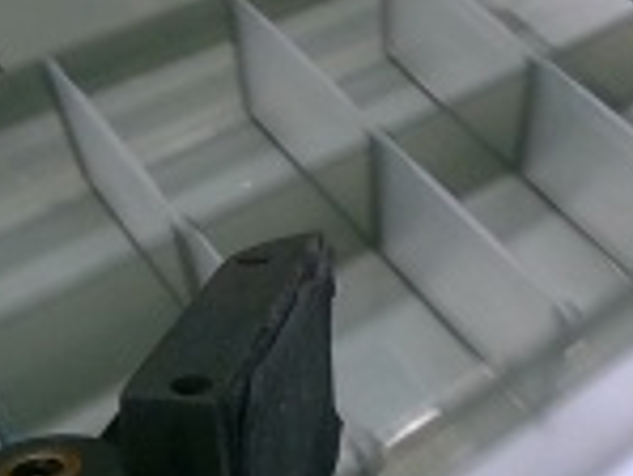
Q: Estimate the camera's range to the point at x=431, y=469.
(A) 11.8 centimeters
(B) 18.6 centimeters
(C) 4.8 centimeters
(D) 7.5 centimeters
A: B
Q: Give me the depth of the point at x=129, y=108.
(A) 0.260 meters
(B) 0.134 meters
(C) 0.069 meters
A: A
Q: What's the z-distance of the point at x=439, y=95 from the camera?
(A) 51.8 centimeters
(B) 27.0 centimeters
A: B
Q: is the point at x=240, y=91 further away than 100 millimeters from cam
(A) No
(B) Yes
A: B
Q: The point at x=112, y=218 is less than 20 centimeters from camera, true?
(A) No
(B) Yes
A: A
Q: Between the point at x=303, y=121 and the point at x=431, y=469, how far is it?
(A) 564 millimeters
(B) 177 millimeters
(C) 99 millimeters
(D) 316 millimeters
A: C
